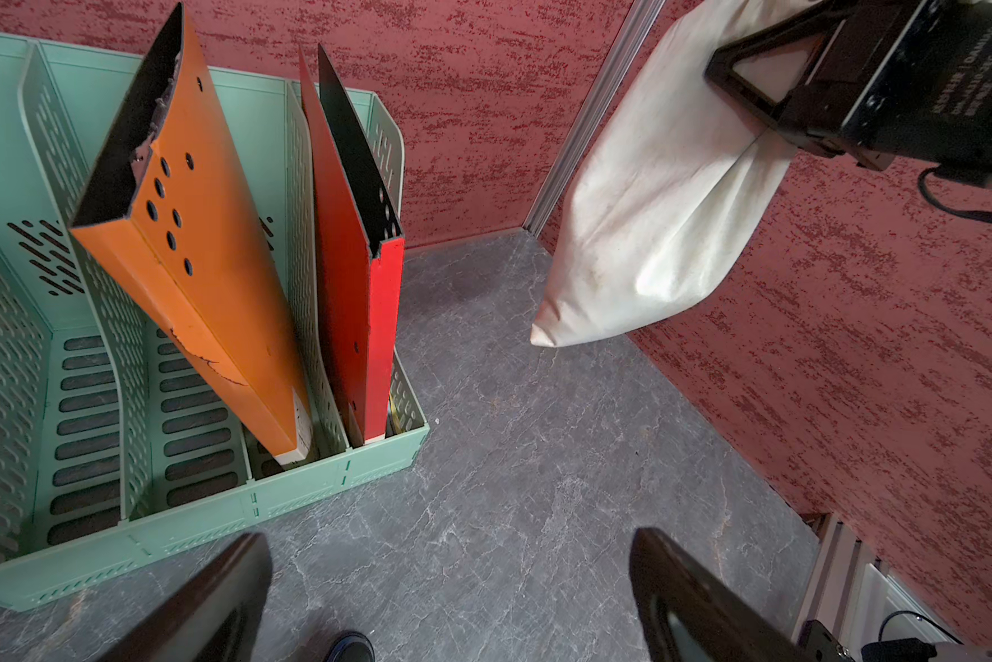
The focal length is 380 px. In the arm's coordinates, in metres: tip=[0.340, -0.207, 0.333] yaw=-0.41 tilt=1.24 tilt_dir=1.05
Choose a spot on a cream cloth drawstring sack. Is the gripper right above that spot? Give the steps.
Cream cloth drawstring sack: pixel (656, 222)
Going straight down, the gripper lands at: (342, 655)
Offset right in the image ~ 0.138 m
Offset up in the image ~ 0.192 m
Image right, in the arm's axes = (cos(yaw), sin(yaw)) = (cos(-0.41), sin(-0.41)) = (0.917, -0.399)
Image up, in the arm's axes = (-sin(yaw), cos(yaw)) = (0.399, 0.917)
Move = offset right * image right + offset up * image up = 0.138 * (0.917, -0.399) + 0.192 * (0.399, 0.917) = (0.203, 0.121) m
Target = tip + move = (0.340, -0.207) + (0.203, 0.121) = (0.543, -0.086) m
Length of the move = sqrt(0.203**2 + 0.121**2) = 0.236 m
Lined up (within 0.02 m)? 0.236 >= 0.02, so no
